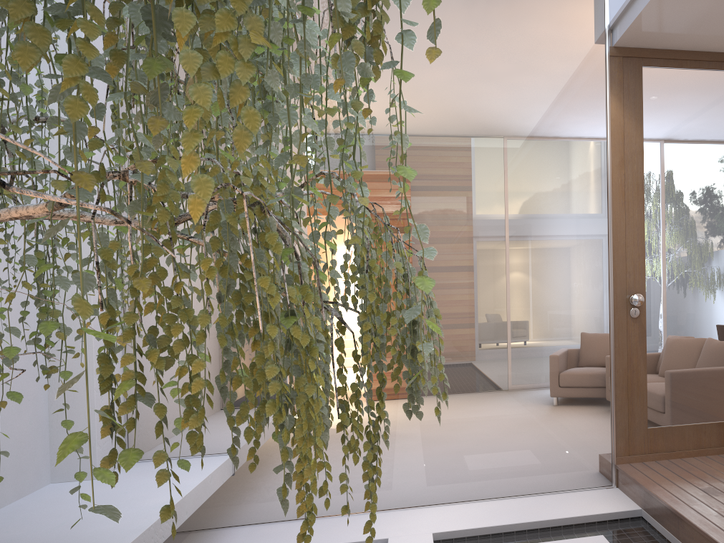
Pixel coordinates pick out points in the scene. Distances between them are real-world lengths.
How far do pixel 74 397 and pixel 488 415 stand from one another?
196cm

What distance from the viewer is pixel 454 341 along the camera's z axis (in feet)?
11.0

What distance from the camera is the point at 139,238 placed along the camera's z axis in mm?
1168

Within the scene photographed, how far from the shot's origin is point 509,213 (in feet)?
11.0

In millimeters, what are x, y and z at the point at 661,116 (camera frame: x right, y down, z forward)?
(1723, -943, 3336)

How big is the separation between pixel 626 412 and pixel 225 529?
226cm

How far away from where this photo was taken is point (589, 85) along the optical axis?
337 cm

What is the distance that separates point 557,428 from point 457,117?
1.86 metres

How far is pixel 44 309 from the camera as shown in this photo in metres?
2.00

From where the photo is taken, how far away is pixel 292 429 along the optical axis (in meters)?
1.30

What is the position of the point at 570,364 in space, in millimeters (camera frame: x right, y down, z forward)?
(1179, 530, 3290)

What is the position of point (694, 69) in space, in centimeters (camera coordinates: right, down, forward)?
(194, -124, 334)

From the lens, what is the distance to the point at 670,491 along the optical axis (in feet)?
8.74

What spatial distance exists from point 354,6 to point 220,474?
278cm

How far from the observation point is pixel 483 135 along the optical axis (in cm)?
340

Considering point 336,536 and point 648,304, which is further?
point 648,304

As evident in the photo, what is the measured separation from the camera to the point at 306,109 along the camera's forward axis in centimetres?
164

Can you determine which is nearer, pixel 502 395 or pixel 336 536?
pixel 336 536

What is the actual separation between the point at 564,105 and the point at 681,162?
0.79 metres

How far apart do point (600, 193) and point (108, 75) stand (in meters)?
3.06
